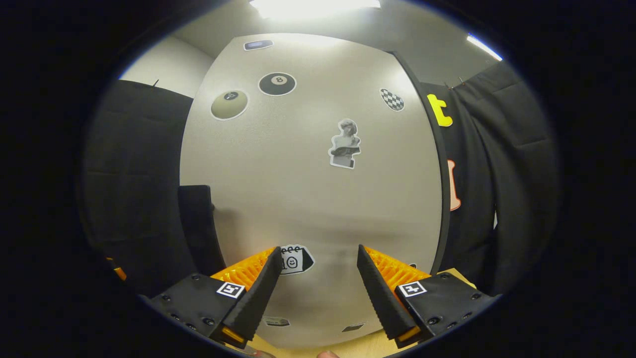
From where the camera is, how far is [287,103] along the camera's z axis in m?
0.150

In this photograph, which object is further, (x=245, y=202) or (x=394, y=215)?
(x=394, y=215)

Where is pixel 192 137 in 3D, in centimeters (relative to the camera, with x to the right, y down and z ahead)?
(-12.9, -5.2, 11.7)

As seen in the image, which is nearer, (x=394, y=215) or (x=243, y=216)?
(x=243, y=216)

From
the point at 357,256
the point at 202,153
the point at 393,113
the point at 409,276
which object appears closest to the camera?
the point at 409,276

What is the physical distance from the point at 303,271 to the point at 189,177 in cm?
15.5

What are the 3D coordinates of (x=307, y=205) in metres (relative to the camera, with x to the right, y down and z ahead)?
(-0.010, 0.023, 0.146)

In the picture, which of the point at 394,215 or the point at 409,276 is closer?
the point at 409,276

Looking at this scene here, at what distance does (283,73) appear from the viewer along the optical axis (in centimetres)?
15.2

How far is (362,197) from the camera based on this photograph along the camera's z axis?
0.162 m

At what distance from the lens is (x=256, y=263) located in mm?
107

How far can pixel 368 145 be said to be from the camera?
6.68 inches

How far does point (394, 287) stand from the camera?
71 mm

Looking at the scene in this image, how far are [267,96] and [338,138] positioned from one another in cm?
9.6

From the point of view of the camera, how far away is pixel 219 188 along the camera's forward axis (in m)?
0.124

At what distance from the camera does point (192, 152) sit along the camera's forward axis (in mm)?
117

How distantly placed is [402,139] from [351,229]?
0.146 m

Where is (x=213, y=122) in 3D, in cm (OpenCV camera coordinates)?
(-10.7, -7.0, 12.5)

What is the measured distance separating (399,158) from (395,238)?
112 mm

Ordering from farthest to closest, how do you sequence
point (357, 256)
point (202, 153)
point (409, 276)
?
point (357, 256) > point (202, 153) > point (409, 276)

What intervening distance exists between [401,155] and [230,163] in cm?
19.4

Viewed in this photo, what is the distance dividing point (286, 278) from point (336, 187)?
0.117 metres

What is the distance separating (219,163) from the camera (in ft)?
0.412
